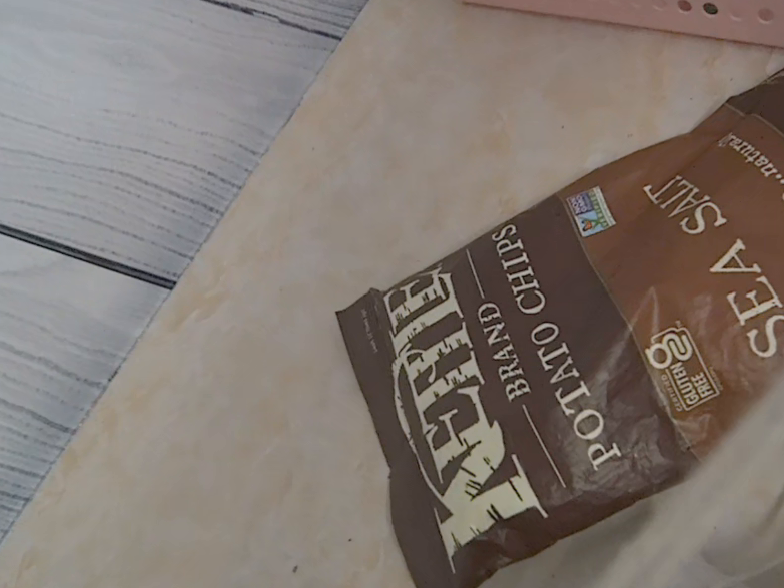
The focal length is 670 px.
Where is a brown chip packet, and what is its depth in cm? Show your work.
Location: (572, 354)
Opposite edges: (569, 185), (718, 439)
Size in pixels = √((718 - 569)² + (439 - 185)²) = 294 px
Physical size ≈ 11.9 cm
Depth = focal length × physical size / size in pixels = 670 × 11.9 / 294 = 27.1 cm
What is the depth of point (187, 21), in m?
0.43
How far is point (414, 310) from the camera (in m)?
0.31
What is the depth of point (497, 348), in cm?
28.8
